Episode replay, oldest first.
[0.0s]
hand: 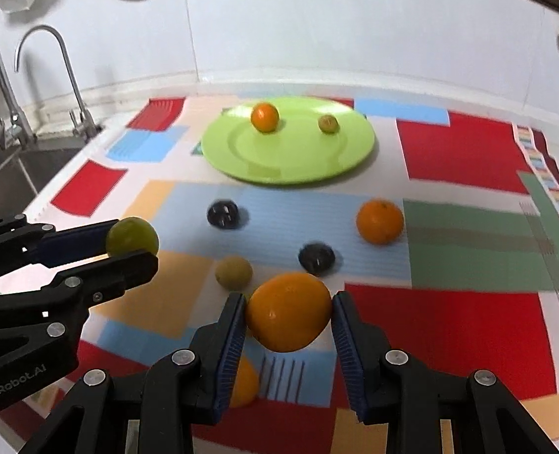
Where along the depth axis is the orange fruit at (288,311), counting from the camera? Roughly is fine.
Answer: 0.11 m
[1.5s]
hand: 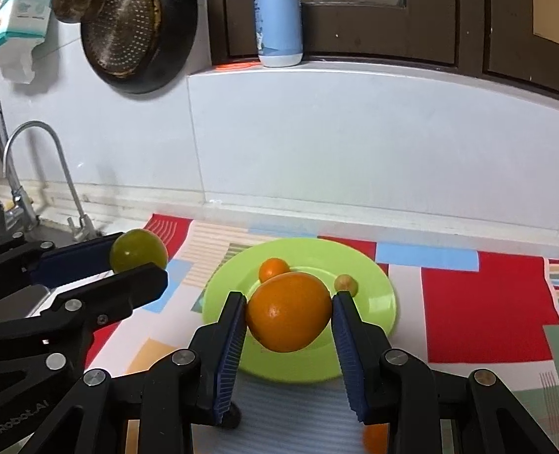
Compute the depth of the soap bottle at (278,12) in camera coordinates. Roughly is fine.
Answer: 0.30 m
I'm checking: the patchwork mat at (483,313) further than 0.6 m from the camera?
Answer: no
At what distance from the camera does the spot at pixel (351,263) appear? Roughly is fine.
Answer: 0.38 m
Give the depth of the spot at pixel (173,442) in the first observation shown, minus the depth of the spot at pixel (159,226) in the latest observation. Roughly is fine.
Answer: -0.44 m
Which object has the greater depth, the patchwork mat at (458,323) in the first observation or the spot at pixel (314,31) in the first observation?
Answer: the spot at pixel (314,31) in the first observation
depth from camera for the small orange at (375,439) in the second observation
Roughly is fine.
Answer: 0.19 m
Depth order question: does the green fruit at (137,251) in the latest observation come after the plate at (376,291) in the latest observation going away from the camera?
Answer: no
